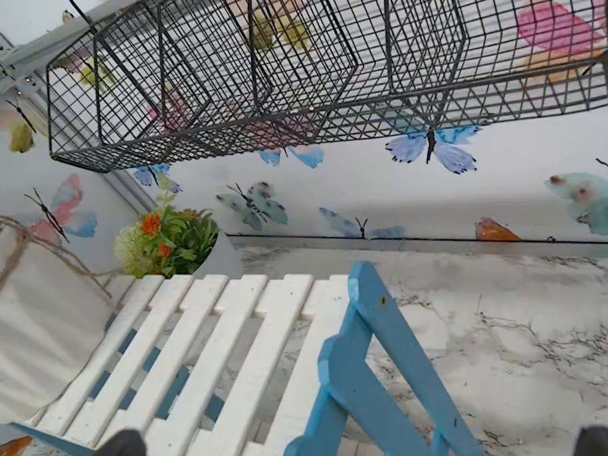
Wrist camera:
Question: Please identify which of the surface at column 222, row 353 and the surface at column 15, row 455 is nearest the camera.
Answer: surface at column 222, row 353

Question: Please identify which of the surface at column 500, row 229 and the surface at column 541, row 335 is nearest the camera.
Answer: surface at column 541, row 335

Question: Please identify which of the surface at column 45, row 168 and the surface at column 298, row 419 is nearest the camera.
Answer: surface at column 298, row 419

